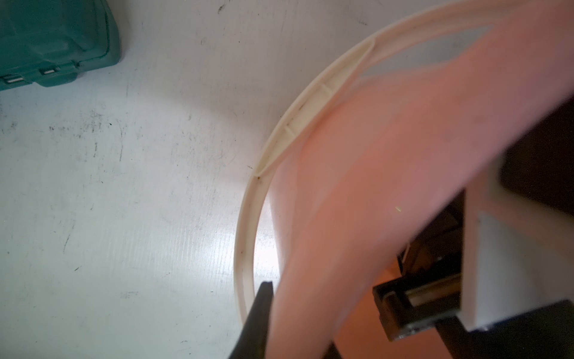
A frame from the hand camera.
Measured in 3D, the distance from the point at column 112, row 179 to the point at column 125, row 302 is 13.1 cm.
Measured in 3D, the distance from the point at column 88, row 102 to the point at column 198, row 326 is 26.0 cm.
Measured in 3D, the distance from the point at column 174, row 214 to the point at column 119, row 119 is 10.4 cm.
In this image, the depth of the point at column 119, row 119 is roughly 19.9 cm.
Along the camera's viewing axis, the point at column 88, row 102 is 19.1 cm out.
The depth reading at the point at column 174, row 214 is 22.3 cm.
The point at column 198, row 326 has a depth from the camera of 24.8 cm.
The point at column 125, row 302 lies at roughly 22.5 cm from the camera.
